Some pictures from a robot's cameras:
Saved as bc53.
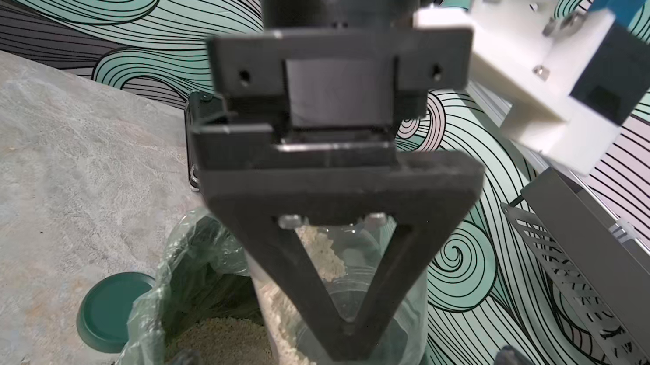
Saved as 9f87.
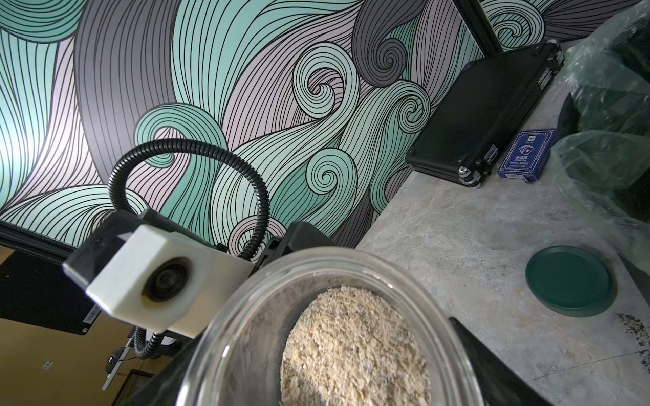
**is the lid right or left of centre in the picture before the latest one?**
left

